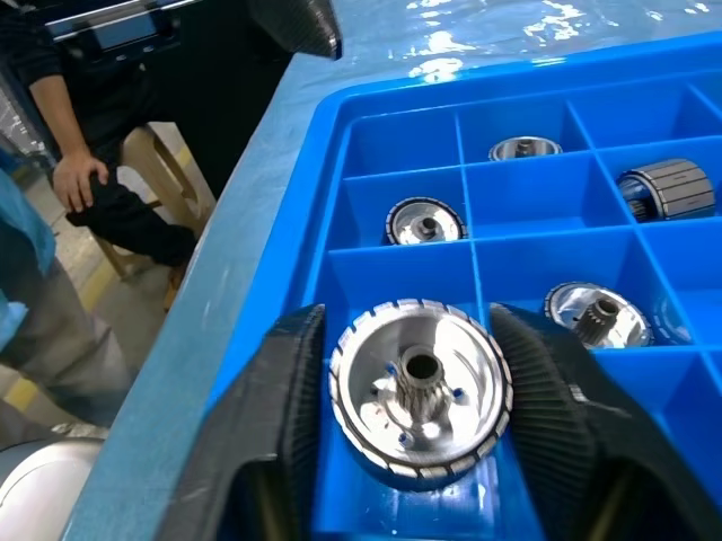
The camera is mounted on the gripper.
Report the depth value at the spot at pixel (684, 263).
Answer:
Depth: 0.155 metres.
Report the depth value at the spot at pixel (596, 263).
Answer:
Depth: 0.159 metres.
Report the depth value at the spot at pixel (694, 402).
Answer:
Depth: 0.121 metres.
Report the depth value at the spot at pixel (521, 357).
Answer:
Depth: 0.085 metres.
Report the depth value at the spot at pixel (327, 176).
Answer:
Depth: 0.193 metres.
